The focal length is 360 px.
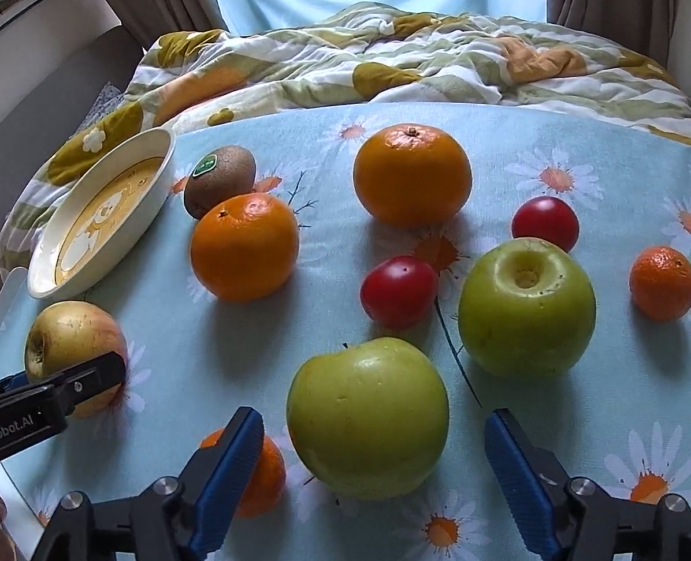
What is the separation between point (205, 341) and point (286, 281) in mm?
55

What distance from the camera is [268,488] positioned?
110mm

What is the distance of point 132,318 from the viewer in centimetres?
20.8

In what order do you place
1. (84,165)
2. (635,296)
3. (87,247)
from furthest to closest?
(84,165), (87,247), (635,296)

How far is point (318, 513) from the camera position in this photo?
119mm

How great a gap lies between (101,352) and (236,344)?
80mm

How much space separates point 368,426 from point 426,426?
16 mm

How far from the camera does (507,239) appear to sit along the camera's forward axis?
0.167 meters

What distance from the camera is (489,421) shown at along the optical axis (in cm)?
10.0

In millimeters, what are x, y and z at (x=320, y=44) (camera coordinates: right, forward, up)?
(-76, 772, 618)

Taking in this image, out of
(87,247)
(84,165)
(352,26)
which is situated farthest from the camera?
(352,26)

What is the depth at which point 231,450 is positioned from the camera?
0.281 ft

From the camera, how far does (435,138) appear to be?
0.504ft

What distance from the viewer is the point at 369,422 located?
90 mm

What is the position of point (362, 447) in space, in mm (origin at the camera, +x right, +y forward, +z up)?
(4, 90, -45)

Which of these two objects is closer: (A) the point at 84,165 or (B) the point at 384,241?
(B) the point at 384,241

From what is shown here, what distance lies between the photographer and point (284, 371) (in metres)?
0.158

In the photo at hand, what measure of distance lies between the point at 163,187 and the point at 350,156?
14.6 cm

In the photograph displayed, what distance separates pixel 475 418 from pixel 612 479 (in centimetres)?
6.6

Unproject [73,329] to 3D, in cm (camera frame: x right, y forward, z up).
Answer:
(-14.8, 14.9, -2.1)

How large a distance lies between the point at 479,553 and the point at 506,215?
0.162 meters

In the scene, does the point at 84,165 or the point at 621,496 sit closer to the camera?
the point at 621,496

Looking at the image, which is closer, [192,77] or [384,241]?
[384,241]
